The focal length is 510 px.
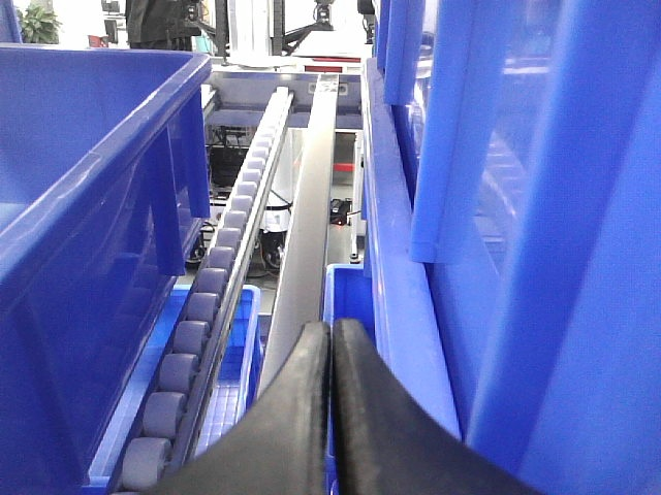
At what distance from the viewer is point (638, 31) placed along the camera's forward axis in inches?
3.95

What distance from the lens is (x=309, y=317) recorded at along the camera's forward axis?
1.286ft

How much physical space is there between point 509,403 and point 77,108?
0.488m

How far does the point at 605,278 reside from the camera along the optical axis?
11.6 cm

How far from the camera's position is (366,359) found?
0.096 metres

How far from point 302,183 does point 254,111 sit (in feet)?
1.367

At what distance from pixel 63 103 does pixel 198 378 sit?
300 millimetres

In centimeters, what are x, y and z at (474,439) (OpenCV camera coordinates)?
(3.8, 5.5, 13.5)

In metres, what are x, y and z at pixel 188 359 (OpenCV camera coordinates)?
(-0.111, 0.101, 0.406)

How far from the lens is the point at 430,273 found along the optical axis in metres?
0.215

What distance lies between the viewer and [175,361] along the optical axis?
0.406 meters

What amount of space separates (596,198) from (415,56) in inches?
10.89

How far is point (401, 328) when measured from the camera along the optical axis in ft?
0.572

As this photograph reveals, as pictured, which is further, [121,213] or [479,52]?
[121,213]

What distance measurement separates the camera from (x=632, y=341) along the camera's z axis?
4.20 inches

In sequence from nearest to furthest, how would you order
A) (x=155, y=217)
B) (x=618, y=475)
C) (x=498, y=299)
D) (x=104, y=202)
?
(x=618, y=475), (x=498, y=299), (x=104, y=202), (x=155, y=217)

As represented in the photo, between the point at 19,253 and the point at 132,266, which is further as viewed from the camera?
the point at 132,266

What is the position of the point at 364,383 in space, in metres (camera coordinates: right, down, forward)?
(0.006, 0.026, 0.087)

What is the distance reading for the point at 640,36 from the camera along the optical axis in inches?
3.96

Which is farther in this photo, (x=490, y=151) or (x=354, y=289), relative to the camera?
(x=354, y=289)

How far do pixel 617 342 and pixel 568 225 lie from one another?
0.091ft

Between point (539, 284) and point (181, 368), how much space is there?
0.331 metres

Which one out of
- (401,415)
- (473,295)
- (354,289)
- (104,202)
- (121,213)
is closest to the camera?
(401,415)
